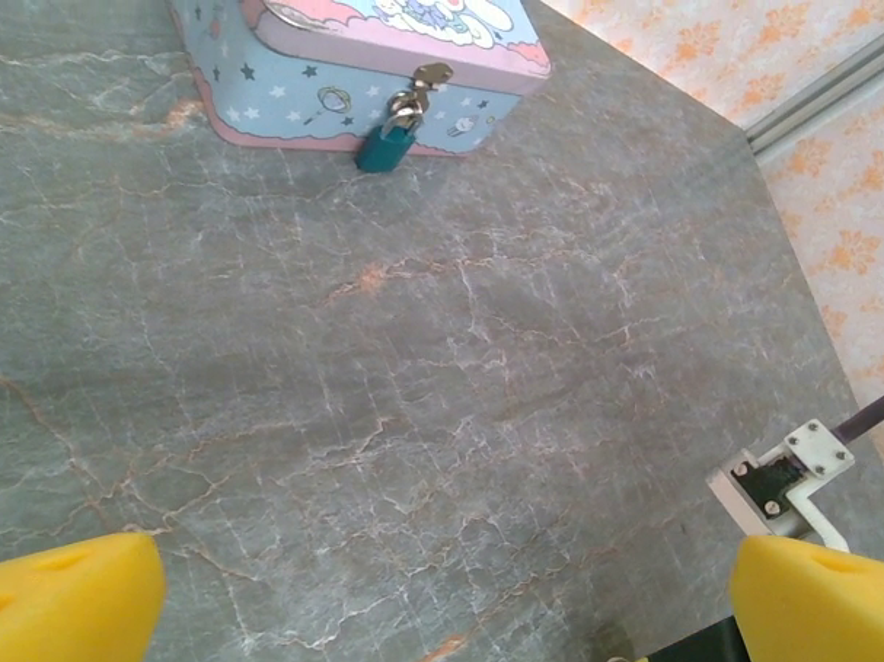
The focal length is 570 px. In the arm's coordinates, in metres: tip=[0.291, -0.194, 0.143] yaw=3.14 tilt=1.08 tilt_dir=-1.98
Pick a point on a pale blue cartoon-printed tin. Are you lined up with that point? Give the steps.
Pale blue cartoon-printed tin: pixel (294, 73)
Spot straight below the gripper: (214, 611)
Offset right in the image: about -0.018 m (measured in the arm's xy plane; from this camera angle, the point appears right of the landing spot)
Offset up in the image: about 0.201 m
Image right, in the arm's axes = (cos(yaw), sin(yaw)) = (cos(3.14), sin(3.14)) = (-1.000, 0.002)
Image up, in the arm's axes = (-sin(yaw), cos(yaw)) = (-0.002, -1.000)
Move = offset right * image right + offset up * image up = -0.018 * (-1.000, 0.002) + 0.201 * (-0.002, -1.000) = (0.018, -0.201) m
New position = tip + move = (0.291, -0.194) + (0.018, -0.201) = (0.309, -0.395) m
Length of the move = sqrt(0.018^2 + (-0.201)^2) = 0.202 m
Lined up (within 0.02 m)? 0.202 >= 0.02, so no
